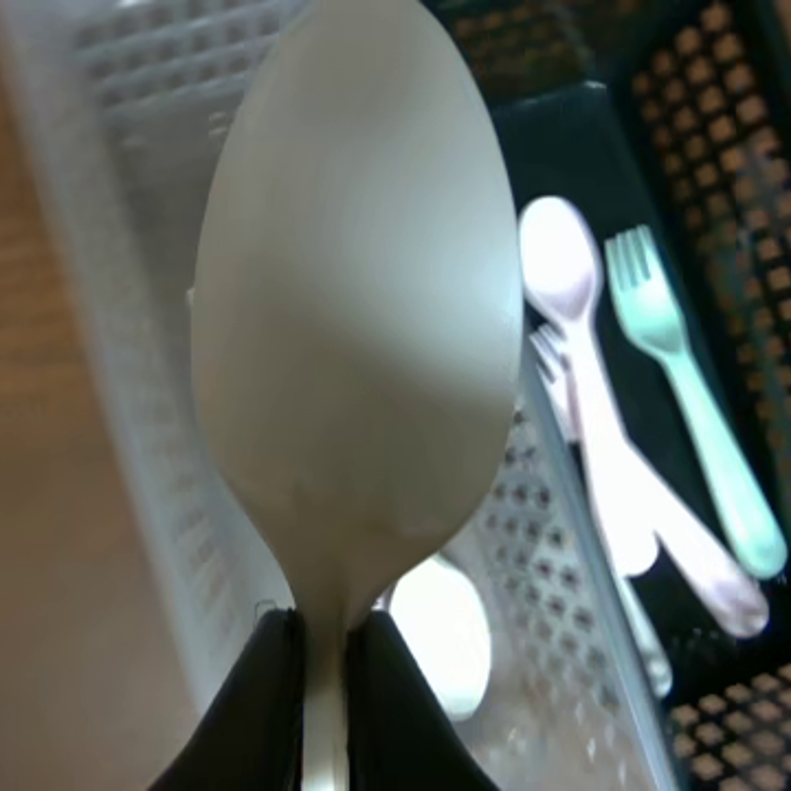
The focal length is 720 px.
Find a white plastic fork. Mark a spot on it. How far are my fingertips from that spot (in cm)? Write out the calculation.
Where the fingertips would meet: at (312, 649), depth ~ 9.5 cm
White plastic fork: at (644, 297), depth ~ 30.3 cm
Forward = object depth - fingertip depth = 30.3 - 9.5 = 20.8 cm
Right of the fingertips ~ 13.9 cm
Down from the fingertips ~ -7.6 cm
Distance = sqrt(forward**2 + right**2 + down**2) = sqrt(20.8**2 + 13.9**2 + (-7.6)**2) = 26.1 cm
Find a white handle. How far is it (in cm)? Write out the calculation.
Location: (745, 515)
Edge pixels: (668, 363), (774, 575)
Span in pixels = sqrt((774 - 668)**2 + (575 - 363)**2) = 237 px
Actual span ~ 10.0 cm
Distance from the camera = focal length * actual span / span in pixels = 720 * 10.0 / 237 = 30.4 cm
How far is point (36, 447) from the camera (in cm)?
29.3
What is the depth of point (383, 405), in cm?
8.3
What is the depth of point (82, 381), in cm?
29.6
